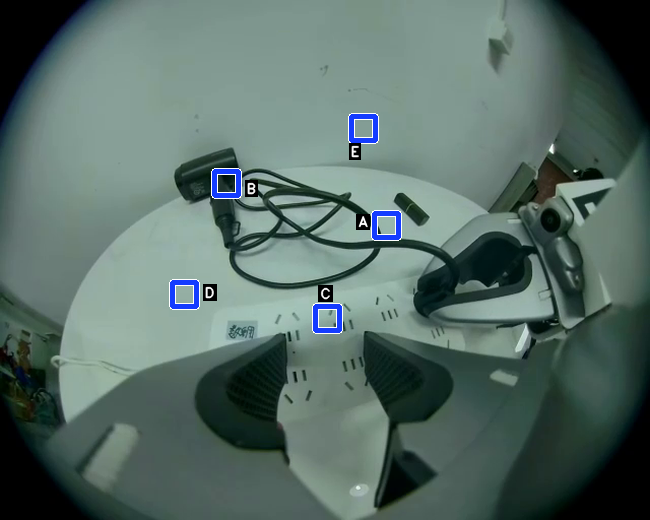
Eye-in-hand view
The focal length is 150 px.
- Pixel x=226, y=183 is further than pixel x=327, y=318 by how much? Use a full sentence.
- The extra depth of pixel x=226, y=183 over pixel x=327, y=318 is 11.6 cm.
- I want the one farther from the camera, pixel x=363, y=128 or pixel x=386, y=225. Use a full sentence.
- When pixel x=363, y=128 and pixel x=386, y=225 are compared by camera distance, the farther is pixel x=363, y=128.
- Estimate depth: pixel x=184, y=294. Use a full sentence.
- In camera coordinates, pixel x=184, y=294 has a depth of 14.2 cm.
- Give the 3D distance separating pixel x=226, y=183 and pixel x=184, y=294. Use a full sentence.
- In the real scene, pixel x=226, y=183 and pixel x=184, y=294 are separated by 20.1 cm, point to point.
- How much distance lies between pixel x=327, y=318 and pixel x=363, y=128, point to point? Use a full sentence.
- A string stretched from pixel x=327, y=318 to pixel x=363, y=128 would measure 40.3 cm.
